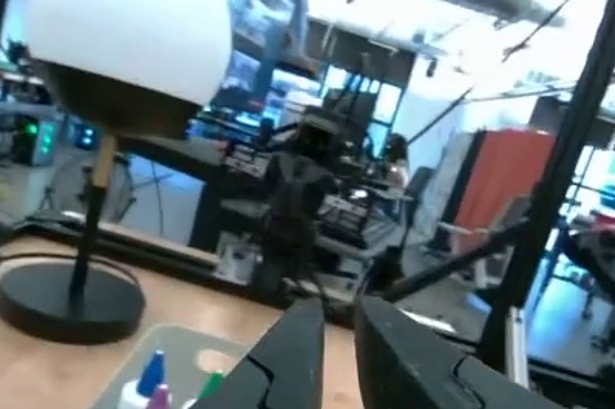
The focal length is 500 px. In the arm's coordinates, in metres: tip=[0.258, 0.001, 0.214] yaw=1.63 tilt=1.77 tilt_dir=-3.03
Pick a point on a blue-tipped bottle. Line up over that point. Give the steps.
Blue-tipped bottle: at (138, 388)
Going straight down, the gripper lands: below the picture
Gap right in the picture ≈ -0.062 m
Gap up in the picture ≈ 0.156 m
Picture right, in the arm's axes = (cos(yaw), sin(yaw)) = (cos(1.63), sin(1.63)) = (-0.059, 0.998)
Picture up, in the arm's axes = (-sin(yaw), cos(yaw)) = (-0.998, -0.059)
Move = gap right · picture right + gap up · picture up = -0.062 · (-0.059, 0.998) + 0.156 · (-0.998, -0.059) = (-0.152, -0.071) m
New position = tip + move = (0.258, 0.001) + (-0.152, -0.071) = (0.106, -0.070) m
Distance to move = √((-0.152)² + (-0.071)²) = 0.168 m
Lined up before moving (within 0.02 m)? 0.168 ≥ 0.02, so no
